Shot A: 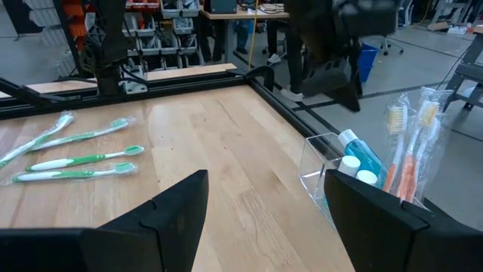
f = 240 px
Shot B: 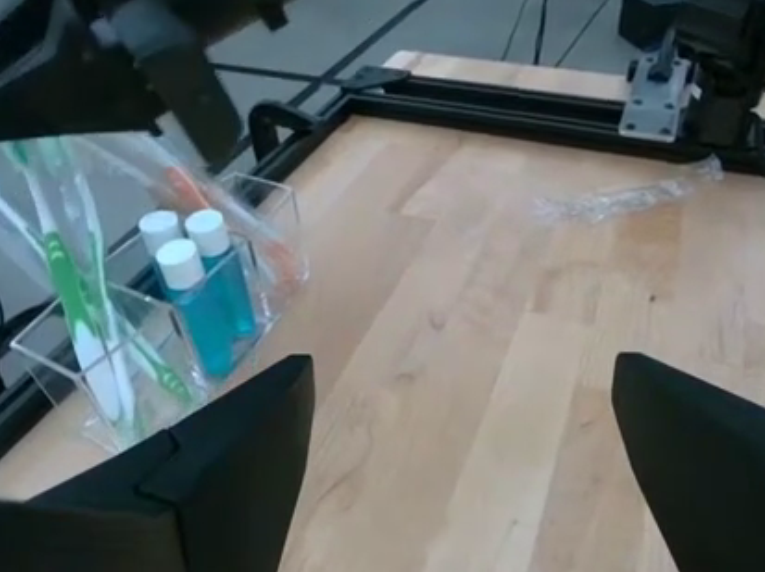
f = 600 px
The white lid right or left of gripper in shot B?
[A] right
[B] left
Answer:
[B] left
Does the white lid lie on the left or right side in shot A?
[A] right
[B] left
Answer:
[A] right
